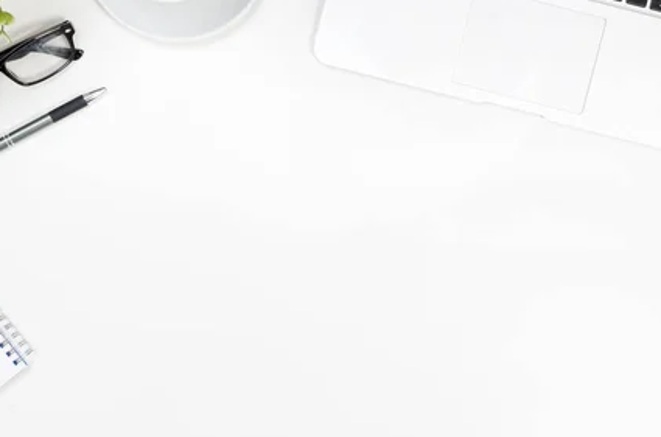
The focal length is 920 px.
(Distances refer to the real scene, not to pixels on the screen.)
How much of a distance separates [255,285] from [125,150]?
0.64 ft

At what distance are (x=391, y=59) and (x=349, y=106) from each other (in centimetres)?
7

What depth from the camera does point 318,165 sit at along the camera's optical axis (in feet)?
3.14

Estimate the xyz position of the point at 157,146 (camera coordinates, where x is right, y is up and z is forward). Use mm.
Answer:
(-179, 74, 944)

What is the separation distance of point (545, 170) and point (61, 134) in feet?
1.65

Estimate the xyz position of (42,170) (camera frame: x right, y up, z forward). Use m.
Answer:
(-0.30, 0.05, 0.94)

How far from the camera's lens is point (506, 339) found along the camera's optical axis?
99cm

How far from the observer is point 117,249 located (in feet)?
3.14

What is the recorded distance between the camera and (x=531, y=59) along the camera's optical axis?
0.93m

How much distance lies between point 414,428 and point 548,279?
214 mm

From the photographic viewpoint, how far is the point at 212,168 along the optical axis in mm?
951

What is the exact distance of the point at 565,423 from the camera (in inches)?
39.7

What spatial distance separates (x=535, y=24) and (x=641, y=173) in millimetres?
198

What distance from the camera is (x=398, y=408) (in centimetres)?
99

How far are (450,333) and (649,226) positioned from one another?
0.24m

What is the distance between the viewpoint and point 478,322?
39.0 inches

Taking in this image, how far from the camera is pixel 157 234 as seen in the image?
3.14 ft

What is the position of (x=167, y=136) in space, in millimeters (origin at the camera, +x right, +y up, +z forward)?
(-169, 85, 943)
